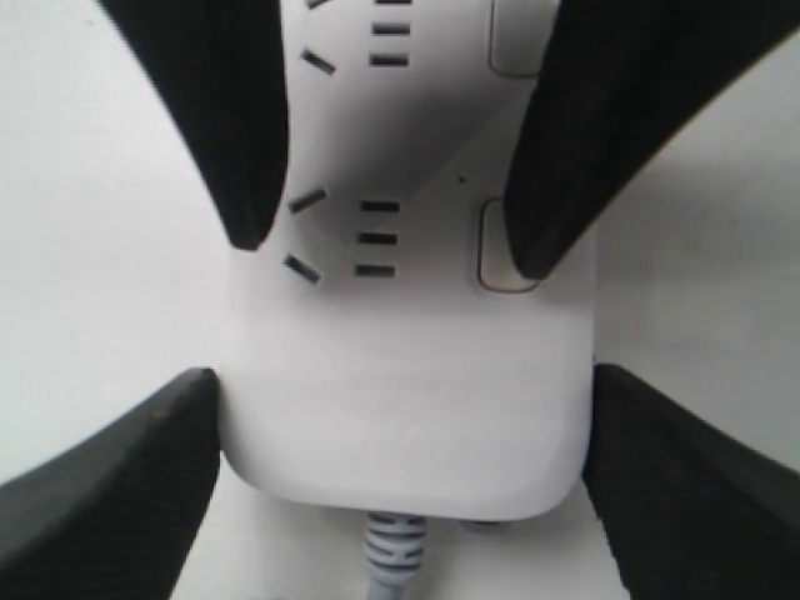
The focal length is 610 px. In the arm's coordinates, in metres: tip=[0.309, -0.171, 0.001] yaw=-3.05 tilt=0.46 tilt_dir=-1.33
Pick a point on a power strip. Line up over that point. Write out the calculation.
Power strip: at (409, 378)
Spot straight below the gripper: (405, 436)
Offset right in the picture ≈ 0.001 m
Offset up in the picture ≈ 0.012 m
Picture right, in the arm's axes = (cos(yaw), sin(yaw)) = (cos(-3.05), sin(-3.05)) = (-0.996, -0.091)
Picture up, in the arm's axes = (-sin(yaw), cos(yaw)) = (0.091, -0.996)
Move = offset right × picture right + offset up × picture up = 0.001 × (-0.996, -0.091) + 0.012 × (0.091, -0.996) = (0.000, -0.012) m
Goal = tip + move = (0.309, -0.171) + (0.000, -0.012) = (0.309, -0.183) m
Length of the move = √(0.000² + (-0.012)²) = 0.012 m
Lined up before moving (within 0.02 m)? 0.012 < 0.02, so yes
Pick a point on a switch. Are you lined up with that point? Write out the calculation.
Switch: at (498, 275)
Spot straight below the gripper: (405, 436)
Offset right in the picture ≈ 0.017 m
Offset up in the picture ≈ 0.031 m
Picture right, in the arm's axes = (cos(yaw), sin(yaw)) = (cos(-3.05), sin(-3.05)) = (-0.996, -0.091)
Picture up, in the arm's axes = (-sin(yaw), cos(yaw)) = (0.091, -0.996)
Move = offset right × picture right + offset up × picture up = 0.017 × (-0.996, -0.091) + 0.031 × (0.091, -0.996) = (-0.014, -0.032) m
Goal = tip + move = (0.309, -0.171) + (-0.014, -0.032) = (0.295, -0.203) m
Length of the move = √((-0.014)² + (-0.032)²) = 0.035 m
Lined up (within 0.02 m)? 0.035 ≥ 0.02, so no
